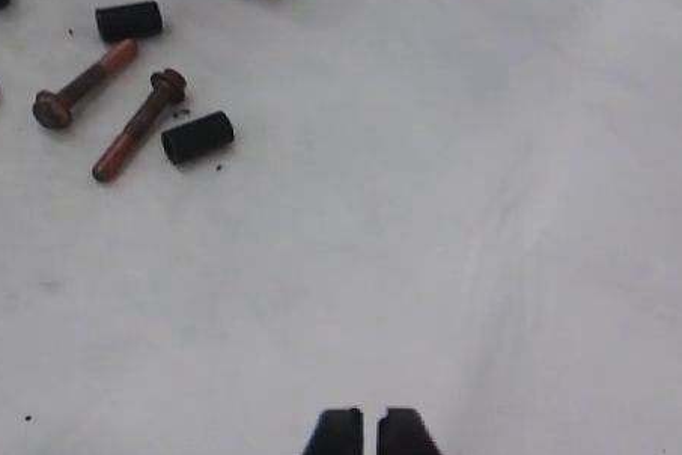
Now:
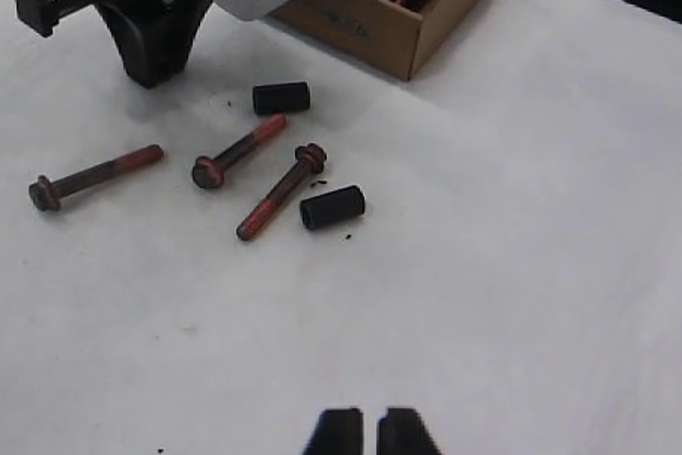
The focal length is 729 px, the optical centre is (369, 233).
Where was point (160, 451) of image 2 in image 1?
[27, 418]
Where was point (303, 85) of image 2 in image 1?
[152, 4]
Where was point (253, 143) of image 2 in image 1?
[101, 74]
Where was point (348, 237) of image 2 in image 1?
[219, 168]
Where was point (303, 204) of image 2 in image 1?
[165, 136]
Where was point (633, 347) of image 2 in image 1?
[516, 252]
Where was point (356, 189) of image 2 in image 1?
[222, 115]
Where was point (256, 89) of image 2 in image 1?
[99, 13]
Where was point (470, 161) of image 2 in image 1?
[342, 78]
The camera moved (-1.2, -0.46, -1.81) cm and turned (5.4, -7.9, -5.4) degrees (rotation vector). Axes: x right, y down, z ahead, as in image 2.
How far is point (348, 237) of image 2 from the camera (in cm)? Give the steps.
In image 1: (219, 168)
Lens distortion: small
Without the rotation = (219, 168) rotated by (-5.4, 7.9, 5.4) degrees = (325, 229)
Disparity in x = 325 - 348 = -23 px
Pixels from centre = 325 - 369 = -44 px
Depth = (focal length * move right - pixels from centre * move ahead) / disparity = (729 * (-1.2) - (-44) * (-1.81)) / (-23) = (-874.8 - 79.64) / (-23) = -954.44 / (-23) = 41.5 cm
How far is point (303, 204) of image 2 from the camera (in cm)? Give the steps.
In image 1: (165, 136)
Lens distortion: small
Without the rotation = (165, 136) rotated by (-5.4, 7.9, 5.4) degrees = (278, 194)
Disparity in x = 278 - 303 = -25 px
Pixels from centre = 278 - 369 = -91 px
Depth = (focal length * move right - pixels from centre * move ahead) / disparity = (729 * (-1.2) - (-91) * (-1.81)) / (-25) = (-874.8 - 164.71) / (-25) = -1039.51 / (-25) = 41.6 cm
